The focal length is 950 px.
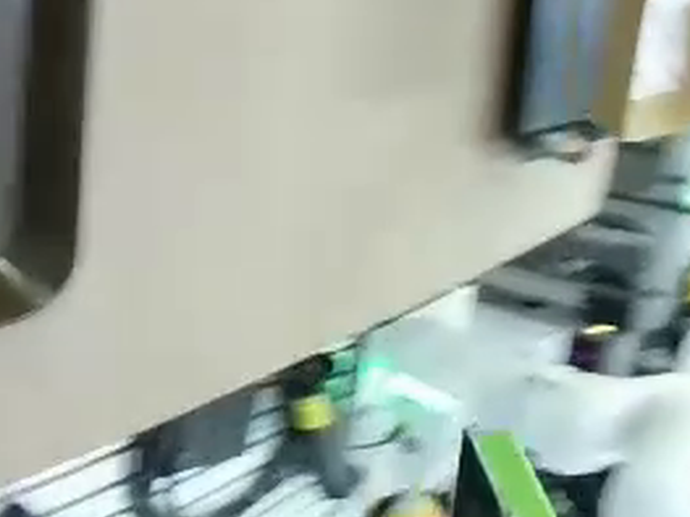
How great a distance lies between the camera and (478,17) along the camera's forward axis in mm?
761

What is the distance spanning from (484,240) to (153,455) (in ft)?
1.165

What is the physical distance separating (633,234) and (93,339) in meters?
2.354

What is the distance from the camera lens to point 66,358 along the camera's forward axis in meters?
0.468

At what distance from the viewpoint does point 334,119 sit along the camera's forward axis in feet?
2.032

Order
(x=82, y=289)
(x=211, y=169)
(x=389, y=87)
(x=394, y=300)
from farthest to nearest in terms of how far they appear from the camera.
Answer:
(x=394, y=300) → (x=389, y=87) → (x=211, y=169) → (x=82, y=289)

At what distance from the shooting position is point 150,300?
51.0cm

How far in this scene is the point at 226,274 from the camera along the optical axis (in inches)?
22.14

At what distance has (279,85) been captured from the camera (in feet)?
1.837

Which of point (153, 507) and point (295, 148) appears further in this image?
point (153, 507)

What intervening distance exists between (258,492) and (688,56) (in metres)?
0.588

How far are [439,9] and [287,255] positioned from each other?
23.5cm

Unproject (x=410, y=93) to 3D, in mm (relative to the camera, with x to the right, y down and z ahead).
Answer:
(50, -121, 696)

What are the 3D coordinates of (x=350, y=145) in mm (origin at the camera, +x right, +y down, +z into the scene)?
(4, -76, 644)

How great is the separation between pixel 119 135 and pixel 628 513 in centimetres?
72.1

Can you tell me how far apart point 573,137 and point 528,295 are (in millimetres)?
1825

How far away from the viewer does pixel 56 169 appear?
40.3 cm

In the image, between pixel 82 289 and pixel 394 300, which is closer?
pixel 82 289

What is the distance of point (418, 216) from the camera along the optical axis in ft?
2.473

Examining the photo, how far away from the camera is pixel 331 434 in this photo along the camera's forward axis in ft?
3.150

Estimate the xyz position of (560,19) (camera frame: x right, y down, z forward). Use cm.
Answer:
(20.1, -21.4, 84.2)

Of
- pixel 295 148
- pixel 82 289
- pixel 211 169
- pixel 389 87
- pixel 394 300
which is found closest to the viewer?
pixel 82 289

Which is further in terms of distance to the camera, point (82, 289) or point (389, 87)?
point (389, 87)
